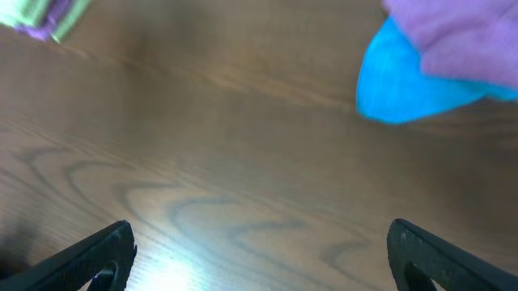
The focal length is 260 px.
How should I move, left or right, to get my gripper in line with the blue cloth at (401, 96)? Right.
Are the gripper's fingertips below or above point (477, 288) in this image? Above.
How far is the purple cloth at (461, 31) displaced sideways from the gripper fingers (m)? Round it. 0.29 m right.
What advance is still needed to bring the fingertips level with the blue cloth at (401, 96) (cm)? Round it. 32 cm.
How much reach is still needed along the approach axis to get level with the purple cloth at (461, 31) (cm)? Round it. 33 cm.
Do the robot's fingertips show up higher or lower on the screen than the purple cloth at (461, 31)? Lower.
